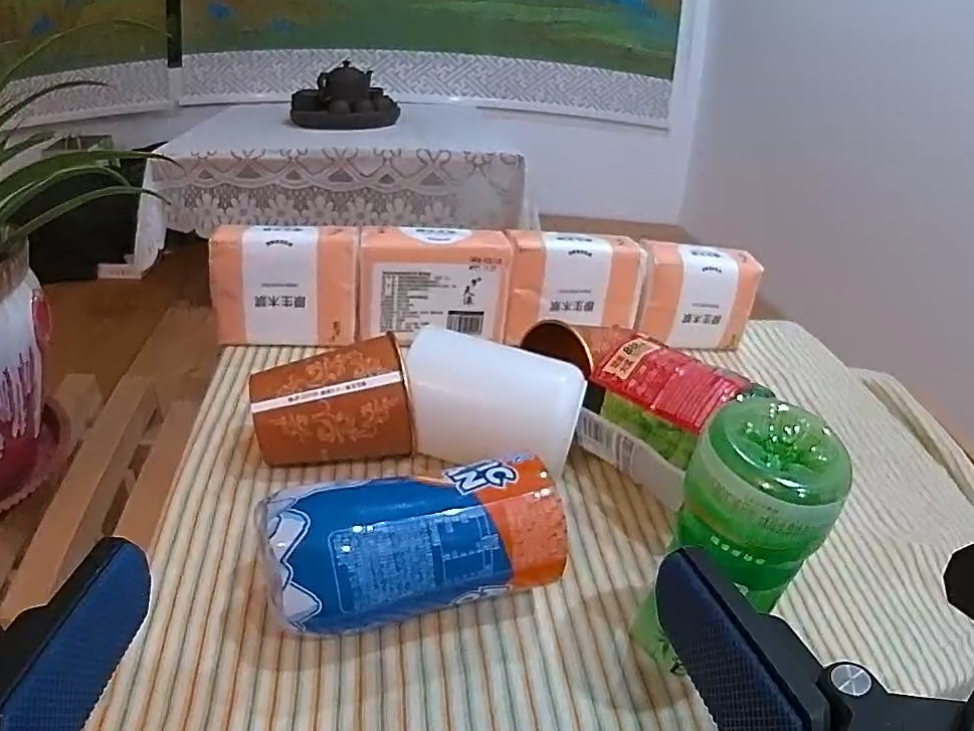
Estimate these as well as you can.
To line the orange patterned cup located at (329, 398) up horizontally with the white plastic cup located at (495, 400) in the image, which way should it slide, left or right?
right
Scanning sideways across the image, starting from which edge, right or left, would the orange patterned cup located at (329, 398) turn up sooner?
left
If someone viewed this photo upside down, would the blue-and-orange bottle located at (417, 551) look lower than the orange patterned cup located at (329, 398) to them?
no
